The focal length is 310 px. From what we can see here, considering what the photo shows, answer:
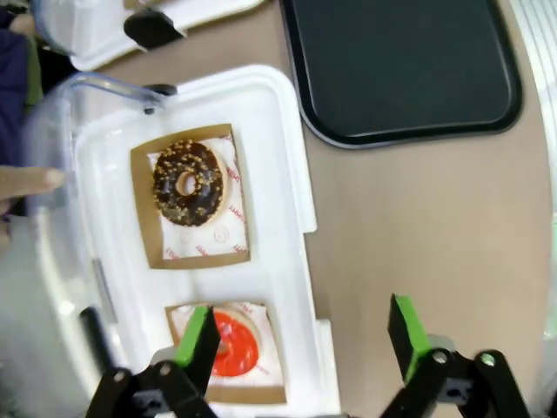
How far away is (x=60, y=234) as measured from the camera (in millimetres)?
376

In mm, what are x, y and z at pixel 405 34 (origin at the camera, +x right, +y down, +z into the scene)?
(133, -210, 285)

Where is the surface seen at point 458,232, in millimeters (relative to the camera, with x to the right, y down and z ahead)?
(191, 8, 310)

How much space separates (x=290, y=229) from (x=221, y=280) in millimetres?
105

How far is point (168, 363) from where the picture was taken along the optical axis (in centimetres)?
9.4

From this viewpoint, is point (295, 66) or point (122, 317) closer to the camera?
point (295, 66)

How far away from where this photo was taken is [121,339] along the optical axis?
40.1 centimetres

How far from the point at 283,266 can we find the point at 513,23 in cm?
42.2

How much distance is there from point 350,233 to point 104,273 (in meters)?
0.33

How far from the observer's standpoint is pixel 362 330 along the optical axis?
34.6cm

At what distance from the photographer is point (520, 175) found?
287mm

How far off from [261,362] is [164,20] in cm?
42.9

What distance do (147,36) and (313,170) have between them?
0.851 feet

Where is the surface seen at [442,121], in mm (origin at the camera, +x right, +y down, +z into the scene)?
(168, -110, 294)

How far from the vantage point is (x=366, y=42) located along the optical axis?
295 mm

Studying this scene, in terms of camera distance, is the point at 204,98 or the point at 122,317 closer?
the point at 204,98

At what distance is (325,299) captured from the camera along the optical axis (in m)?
0.35

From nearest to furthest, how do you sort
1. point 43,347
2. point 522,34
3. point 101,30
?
point 522,34 < point 101,30 < point 43,347

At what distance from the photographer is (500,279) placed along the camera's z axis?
0.31m

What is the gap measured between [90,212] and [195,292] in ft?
0.61

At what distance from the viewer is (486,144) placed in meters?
0.29

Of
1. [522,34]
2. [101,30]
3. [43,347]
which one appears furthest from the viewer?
[43,347]

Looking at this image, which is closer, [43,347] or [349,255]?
[349,255]
